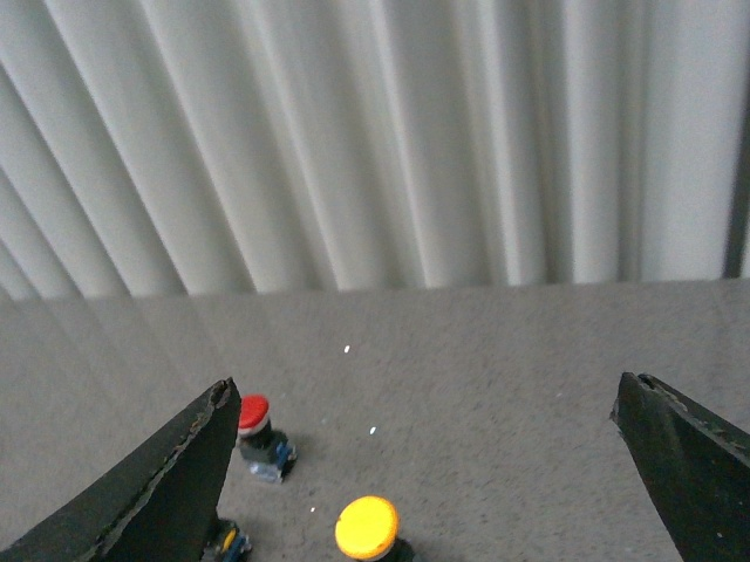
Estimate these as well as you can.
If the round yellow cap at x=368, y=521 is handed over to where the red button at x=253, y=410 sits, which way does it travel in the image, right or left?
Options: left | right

left

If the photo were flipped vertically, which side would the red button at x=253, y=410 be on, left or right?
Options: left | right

left

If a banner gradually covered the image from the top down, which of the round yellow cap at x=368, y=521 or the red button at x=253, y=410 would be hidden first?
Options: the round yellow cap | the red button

the red button

